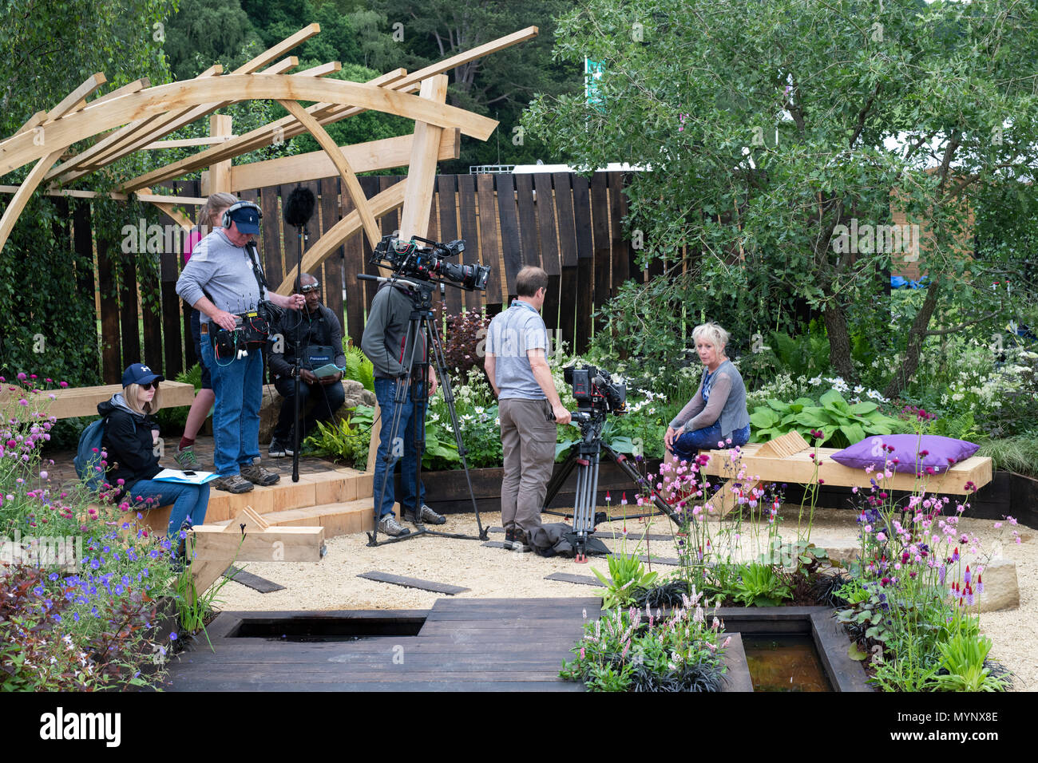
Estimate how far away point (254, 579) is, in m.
5.46
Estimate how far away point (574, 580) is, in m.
5.42
